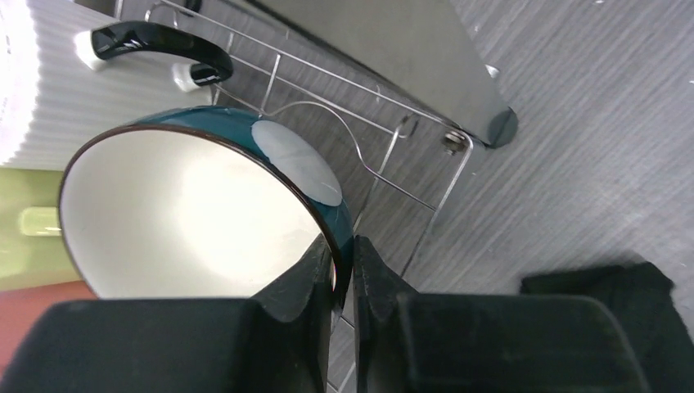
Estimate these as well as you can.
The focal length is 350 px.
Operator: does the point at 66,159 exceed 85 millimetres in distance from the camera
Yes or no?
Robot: yes
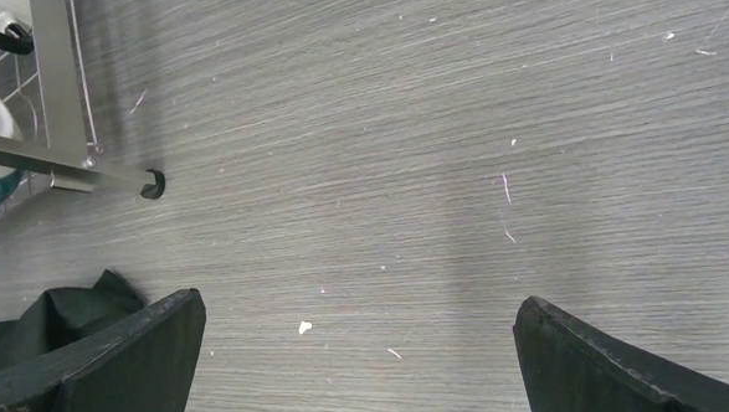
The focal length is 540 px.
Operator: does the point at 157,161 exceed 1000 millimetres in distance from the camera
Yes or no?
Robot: no
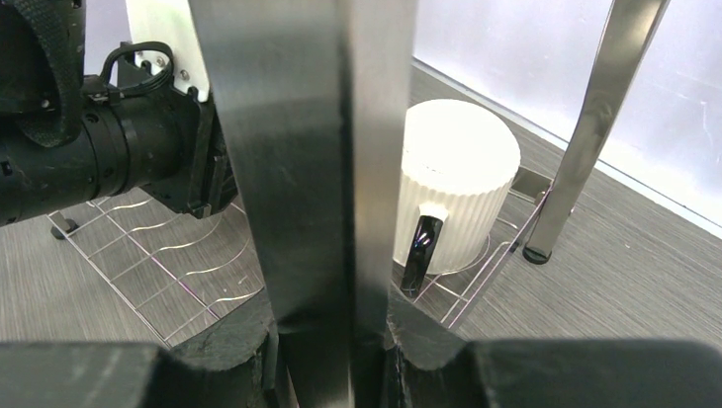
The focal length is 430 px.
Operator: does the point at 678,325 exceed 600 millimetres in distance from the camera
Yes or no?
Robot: no
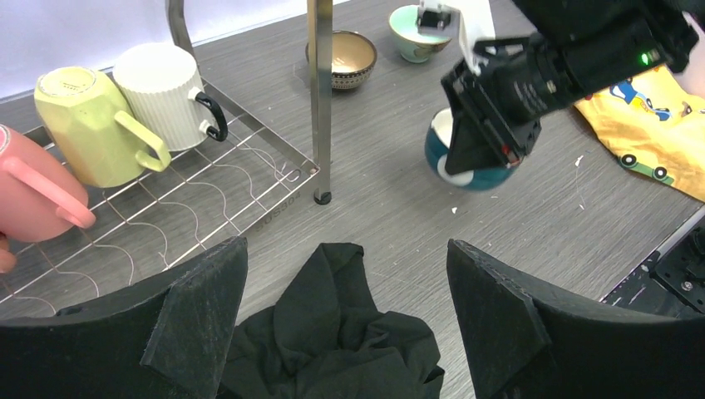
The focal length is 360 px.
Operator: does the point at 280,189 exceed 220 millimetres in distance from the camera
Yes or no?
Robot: yes
